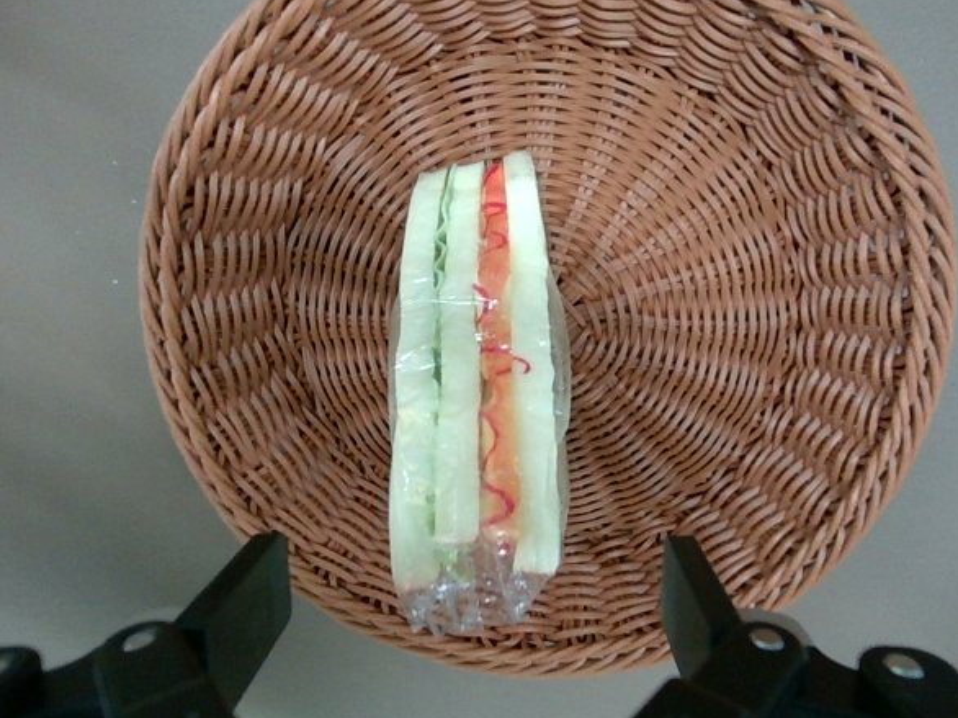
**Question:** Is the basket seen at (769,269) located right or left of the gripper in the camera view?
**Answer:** right

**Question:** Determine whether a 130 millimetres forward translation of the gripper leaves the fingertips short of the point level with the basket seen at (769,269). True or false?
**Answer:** false

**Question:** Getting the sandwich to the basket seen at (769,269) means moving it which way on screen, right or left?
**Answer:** right

